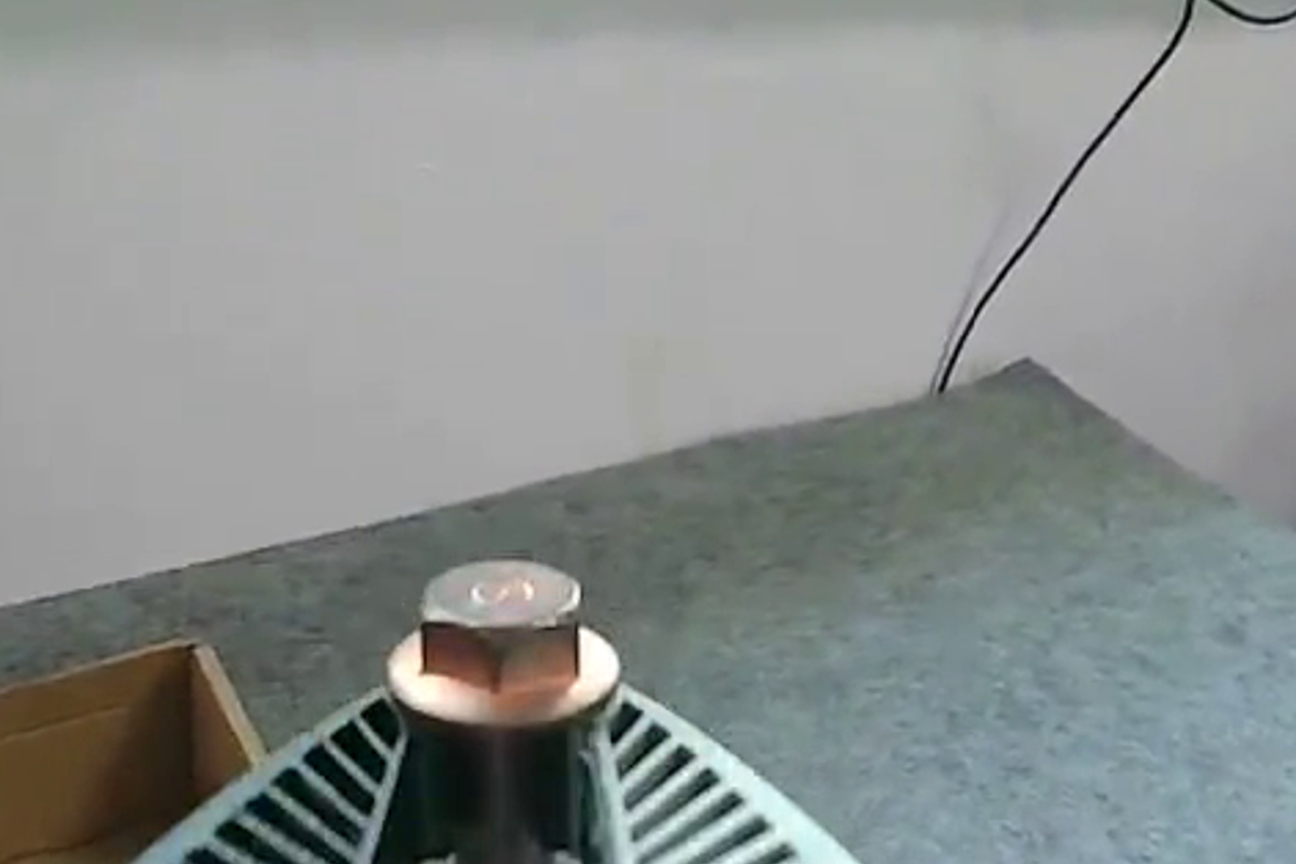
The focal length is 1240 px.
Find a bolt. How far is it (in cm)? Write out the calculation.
Location: (499, 628)
Edge pixels: (419, 627), (579, 627)
Size in the image = 579 - 419 = 160 px
Real size: about 1.5 cm
Distance from the camera = focal length * real size / size in the image = 1240 * 1.5 / 160 = 11.6 cm
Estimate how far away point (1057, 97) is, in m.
0.614
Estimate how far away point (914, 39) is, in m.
0.538
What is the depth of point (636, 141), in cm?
48.6
